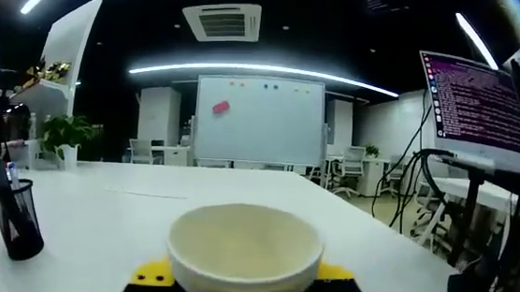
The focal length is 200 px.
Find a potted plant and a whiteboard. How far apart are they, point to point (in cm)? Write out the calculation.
Potted plant: pixel (371, 150), depth ≈ 364.3 cm
Whiteboard: pixel (271, 124), depth ≈ 128.8 cm
Offset in the image plane ≈ 254.6 cm
Depth offset = 364.3 - 128.8 = 235.5 cm
Straight-line distance = √(offset in the image plane² + depth offset²) = √(254.6² + 235.5²) = 346.8 cm
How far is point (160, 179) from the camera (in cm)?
72.3
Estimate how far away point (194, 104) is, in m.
5.819
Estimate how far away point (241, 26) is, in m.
2.185
